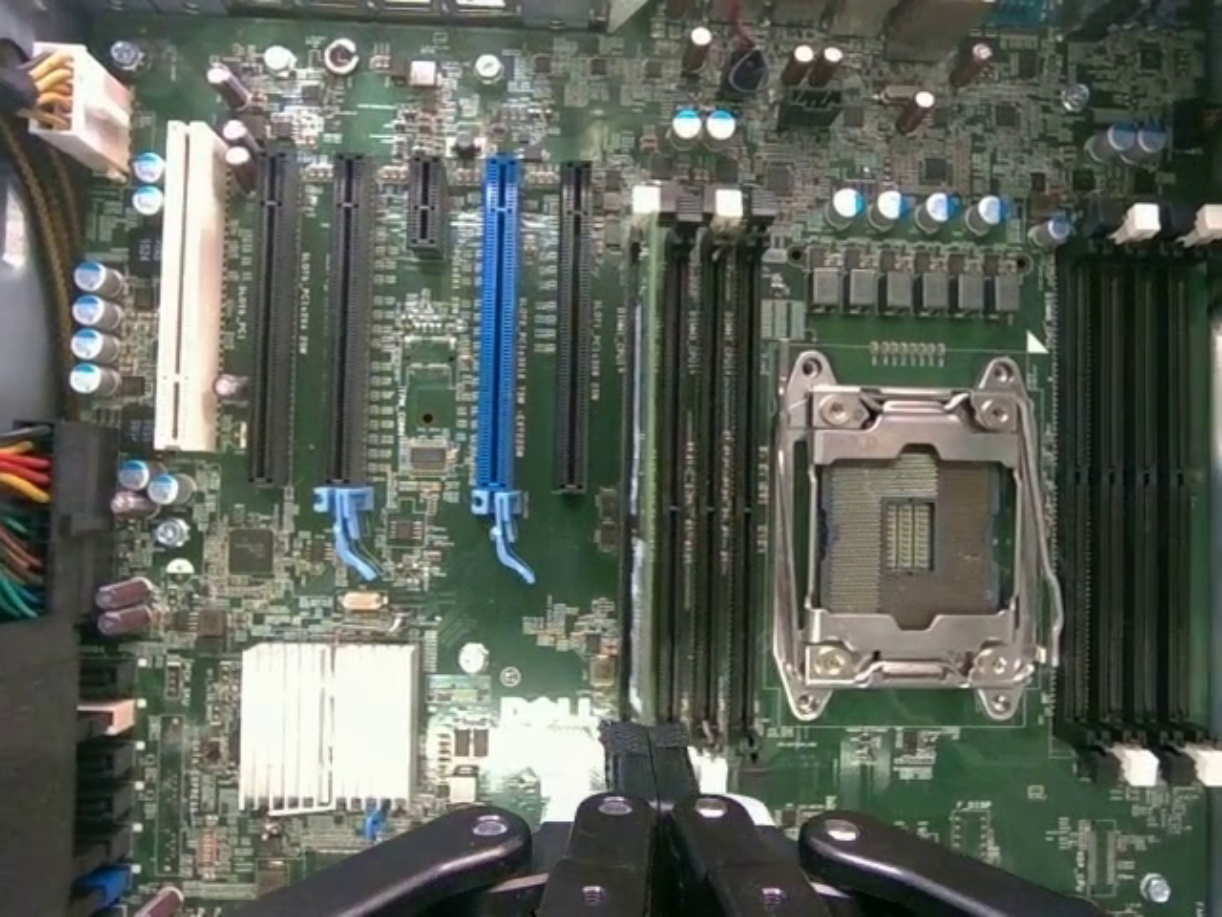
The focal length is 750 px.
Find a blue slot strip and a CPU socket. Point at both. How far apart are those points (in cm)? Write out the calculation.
Blue slot strip: pixel (493, 497), depth: about 19.8 cm
CPU socket: pixel (913, 577), depth: about 21.1 cm
Difference in the image plane: about 11.8 cm
Depth difference = 21.1 - 19.8 = 1.3 cm
Total distance = sqrt(difference in the image plane^2 + depth difference^2) = sqrt(11.8^2 + 1.3^2) = 11.9 cm
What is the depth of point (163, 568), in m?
0.20
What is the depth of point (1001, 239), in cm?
21.8
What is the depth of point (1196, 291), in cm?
21.9
